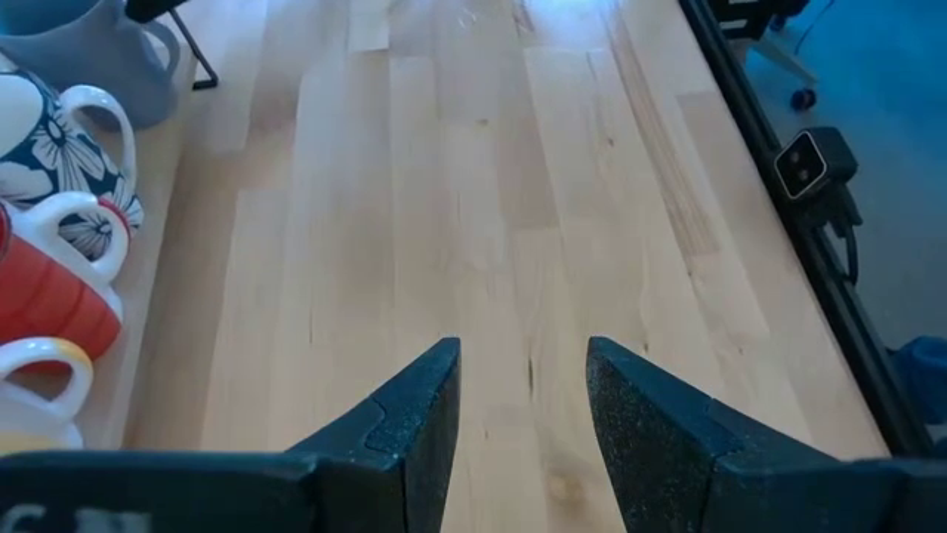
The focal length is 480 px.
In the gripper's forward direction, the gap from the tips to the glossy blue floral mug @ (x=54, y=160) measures 0.188m.
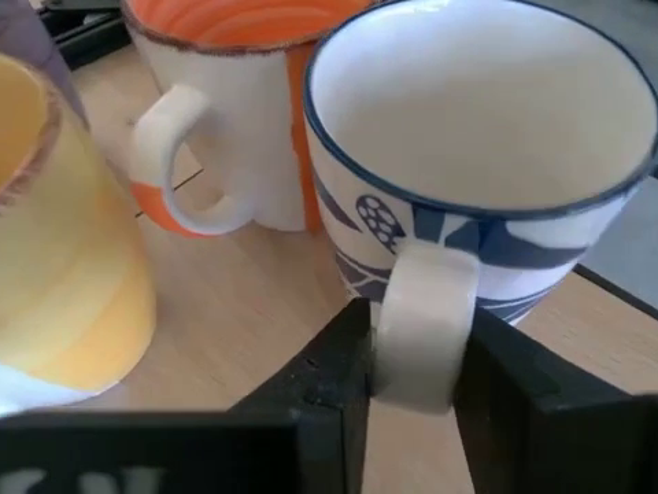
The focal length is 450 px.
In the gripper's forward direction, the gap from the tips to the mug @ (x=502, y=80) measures 0.053m.
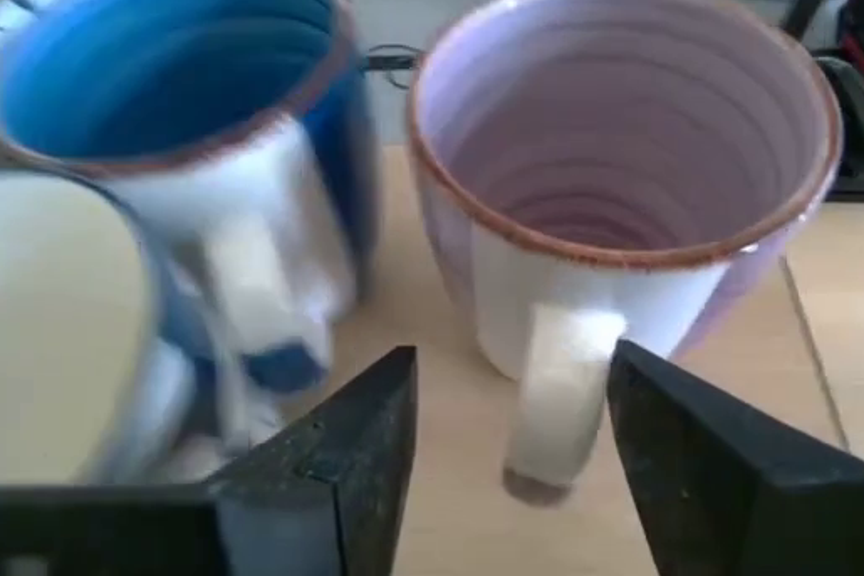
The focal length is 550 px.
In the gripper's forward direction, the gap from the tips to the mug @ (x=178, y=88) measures 0.083m.
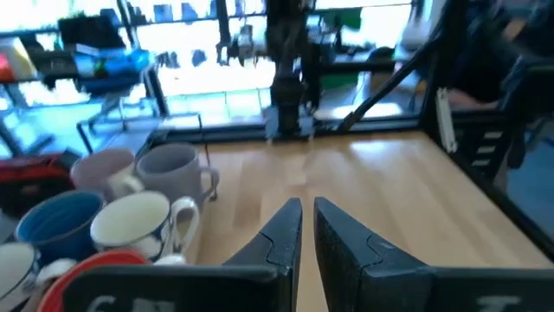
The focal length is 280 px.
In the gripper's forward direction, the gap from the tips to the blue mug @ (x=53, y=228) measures 0.193m.
